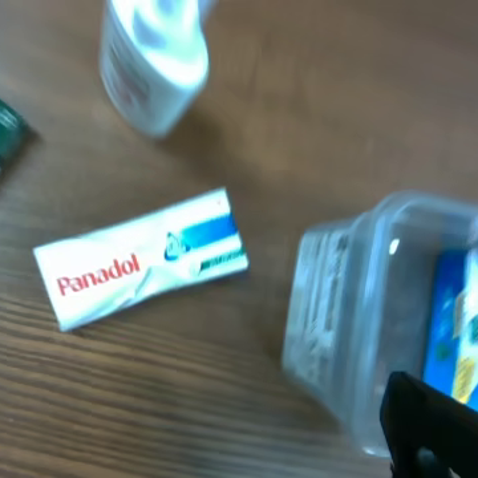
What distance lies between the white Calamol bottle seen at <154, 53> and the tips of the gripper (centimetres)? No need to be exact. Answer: 15
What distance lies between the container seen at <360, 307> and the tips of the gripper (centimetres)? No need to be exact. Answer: 14
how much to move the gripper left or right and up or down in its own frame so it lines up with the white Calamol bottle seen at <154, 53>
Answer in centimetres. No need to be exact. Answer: left: 1 and up: 6
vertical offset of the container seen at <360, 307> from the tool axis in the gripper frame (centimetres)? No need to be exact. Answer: down: 5
